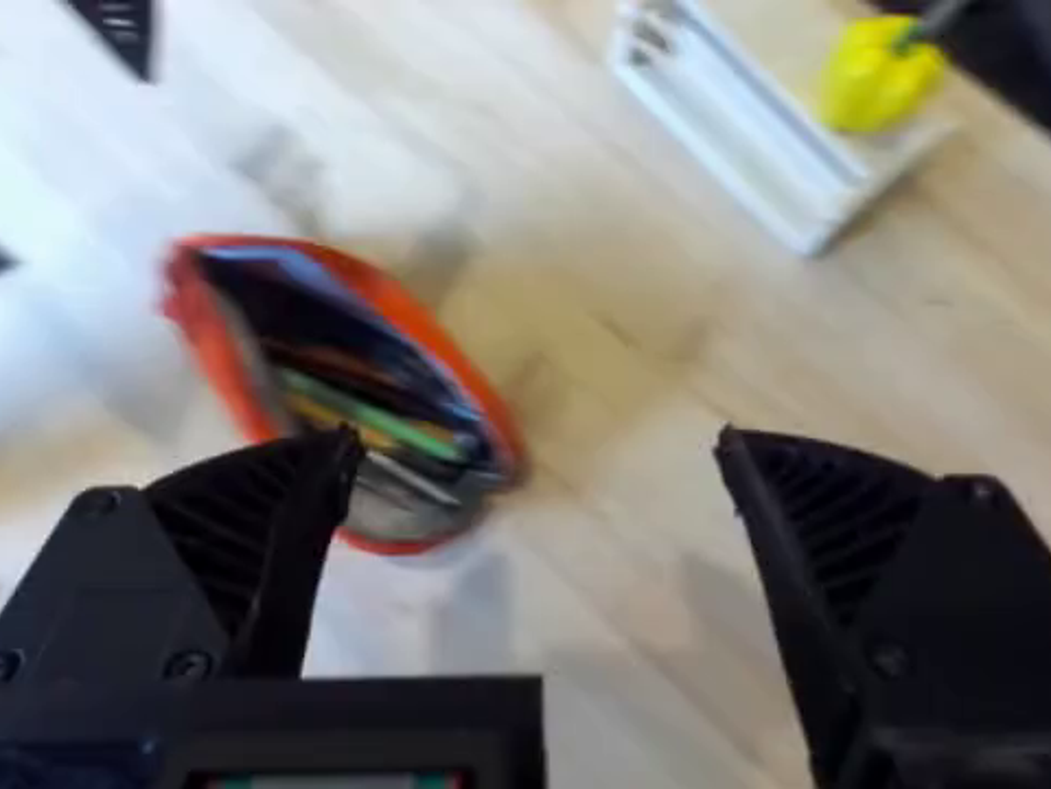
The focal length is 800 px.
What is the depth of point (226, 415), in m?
0.49
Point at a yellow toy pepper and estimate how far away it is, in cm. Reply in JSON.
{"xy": [885, 66], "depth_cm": 43.9}
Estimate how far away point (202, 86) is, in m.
0.55
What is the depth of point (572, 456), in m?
0.48
